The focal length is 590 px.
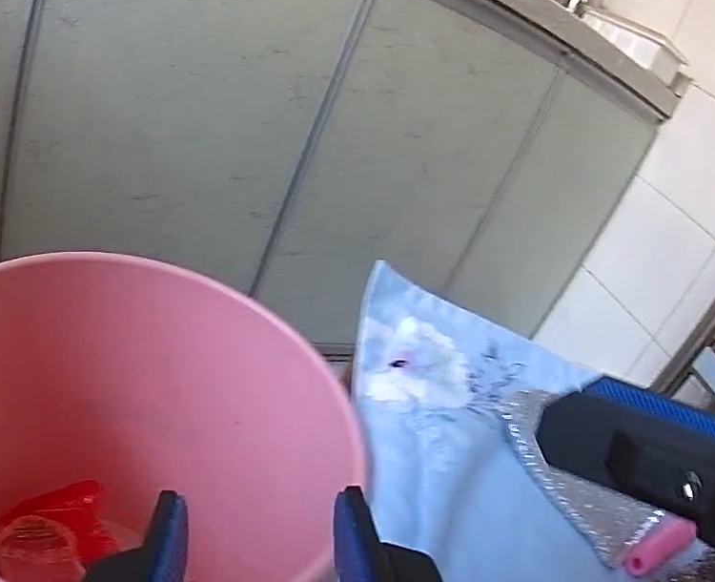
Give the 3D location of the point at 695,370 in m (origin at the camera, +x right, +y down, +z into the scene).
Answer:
(0.456, 0.090, 0.687)

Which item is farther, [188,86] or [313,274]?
[313,274]

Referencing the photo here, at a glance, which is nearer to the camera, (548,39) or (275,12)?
(275,12)

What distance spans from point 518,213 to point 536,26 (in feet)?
1.23

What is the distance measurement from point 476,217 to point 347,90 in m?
0.38

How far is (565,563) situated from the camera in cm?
28.7

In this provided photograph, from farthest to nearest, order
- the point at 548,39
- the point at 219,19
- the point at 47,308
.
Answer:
the point at 548,39 > the point at 219,19 > the point at 47,308

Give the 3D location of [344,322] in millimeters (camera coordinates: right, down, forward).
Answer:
(-24, 59, 1083)

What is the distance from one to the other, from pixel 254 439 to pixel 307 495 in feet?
0.21

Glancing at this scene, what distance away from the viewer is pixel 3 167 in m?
0.62

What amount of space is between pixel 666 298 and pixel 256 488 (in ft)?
3.56

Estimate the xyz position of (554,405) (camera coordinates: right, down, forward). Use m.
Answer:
(0.045, 0.025, 0.127)

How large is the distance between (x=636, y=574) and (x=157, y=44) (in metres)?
0.69

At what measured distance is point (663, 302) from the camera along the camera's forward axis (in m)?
1.14

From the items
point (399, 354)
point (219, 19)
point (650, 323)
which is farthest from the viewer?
point (650, 323)

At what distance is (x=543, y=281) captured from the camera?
4.242ft

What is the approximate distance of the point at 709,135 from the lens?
104.3 centimetres

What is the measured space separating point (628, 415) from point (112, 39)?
0.67 m

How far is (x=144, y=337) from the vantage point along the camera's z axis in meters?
0.34

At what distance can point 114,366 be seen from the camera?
34.0 centimetres

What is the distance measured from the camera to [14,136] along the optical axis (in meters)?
0.60

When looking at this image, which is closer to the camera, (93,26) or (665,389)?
(93,26)

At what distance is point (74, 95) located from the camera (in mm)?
613
